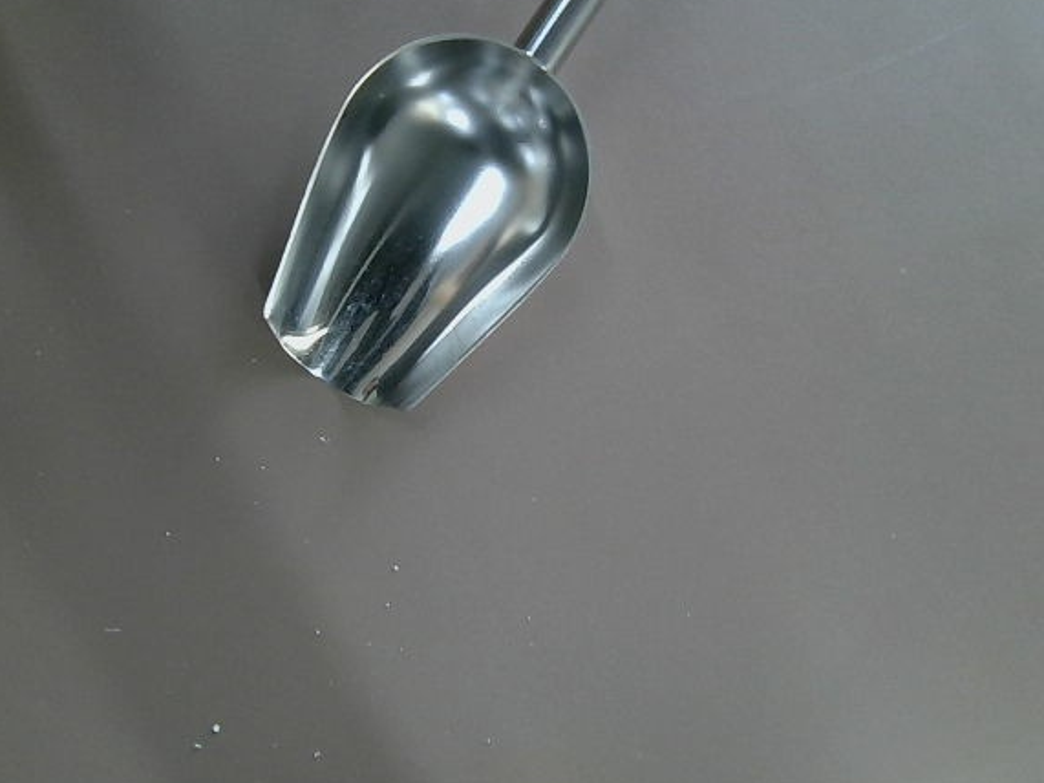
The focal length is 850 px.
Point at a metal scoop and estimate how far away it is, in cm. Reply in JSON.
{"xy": [445, 202], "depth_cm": 32.0}
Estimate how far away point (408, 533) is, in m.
0.356
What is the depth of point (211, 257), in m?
0.343
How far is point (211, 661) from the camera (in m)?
0.355
